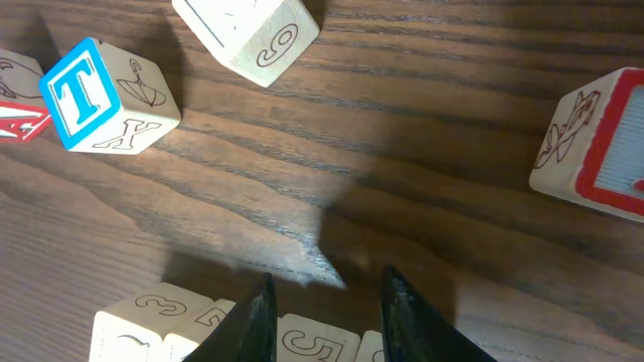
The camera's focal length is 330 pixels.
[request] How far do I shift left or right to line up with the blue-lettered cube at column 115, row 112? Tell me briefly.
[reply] 6.8 centimeters to the left.
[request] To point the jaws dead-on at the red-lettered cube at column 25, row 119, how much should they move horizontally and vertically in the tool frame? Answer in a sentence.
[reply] Move 13.4 centimeters to the left and 3.5 centimeters up.
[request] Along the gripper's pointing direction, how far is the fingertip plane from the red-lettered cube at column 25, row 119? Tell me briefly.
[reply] Roughly 7.3 centimeters.
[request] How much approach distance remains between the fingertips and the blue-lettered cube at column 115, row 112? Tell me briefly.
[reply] Roughly 3.6 centimeters ahead of the tips.
